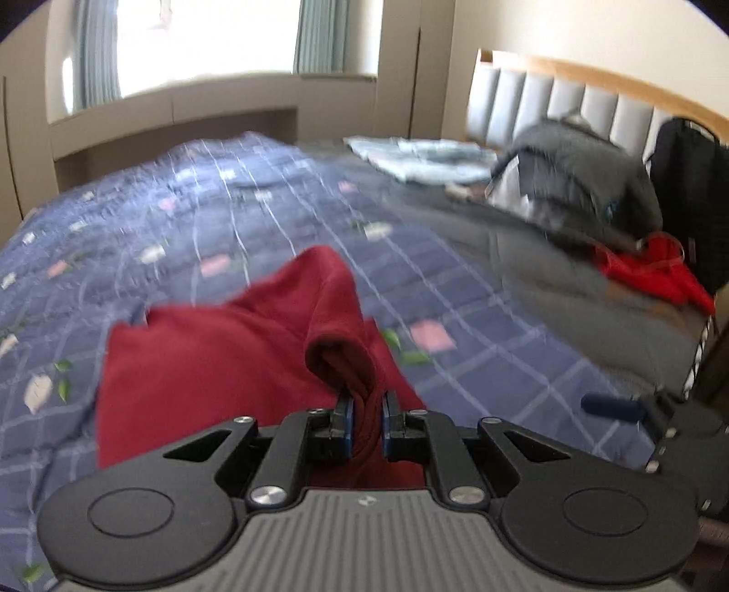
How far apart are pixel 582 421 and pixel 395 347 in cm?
18.2

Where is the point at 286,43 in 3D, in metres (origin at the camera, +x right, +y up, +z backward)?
(-0.529, 1.752, -1.607)

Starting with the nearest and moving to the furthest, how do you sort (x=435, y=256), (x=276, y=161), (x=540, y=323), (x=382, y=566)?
(x=382, y=566), (x=540, y=323), (x=435, y=256), (x=276, y=161)

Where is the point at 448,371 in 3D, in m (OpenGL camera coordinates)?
(0.069, -0.049, -0.285)

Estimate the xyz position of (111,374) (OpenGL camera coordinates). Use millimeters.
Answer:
(-203, -46, -207)

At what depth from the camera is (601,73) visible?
80.1 cm

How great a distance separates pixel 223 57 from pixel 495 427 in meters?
2.34

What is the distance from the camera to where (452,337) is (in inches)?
12.92

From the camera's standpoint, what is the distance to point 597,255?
566 millimetres

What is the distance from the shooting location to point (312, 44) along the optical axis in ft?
5.41

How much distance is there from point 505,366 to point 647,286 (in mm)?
472

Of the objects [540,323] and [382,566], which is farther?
[540,323]

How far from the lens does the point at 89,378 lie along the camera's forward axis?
0.25 metres

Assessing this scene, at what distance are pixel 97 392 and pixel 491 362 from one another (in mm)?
380

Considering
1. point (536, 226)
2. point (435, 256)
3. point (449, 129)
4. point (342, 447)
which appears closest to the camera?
point (342, 447)

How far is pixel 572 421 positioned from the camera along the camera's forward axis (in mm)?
235

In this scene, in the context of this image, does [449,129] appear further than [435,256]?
Yes

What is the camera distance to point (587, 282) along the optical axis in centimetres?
50.5

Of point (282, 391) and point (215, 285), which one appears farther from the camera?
point (215, 285)

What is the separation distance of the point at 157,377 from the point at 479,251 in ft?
1.69

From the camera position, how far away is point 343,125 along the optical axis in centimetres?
171.6

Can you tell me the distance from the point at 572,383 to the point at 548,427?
0.187 feet

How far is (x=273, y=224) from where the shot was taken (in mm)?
513
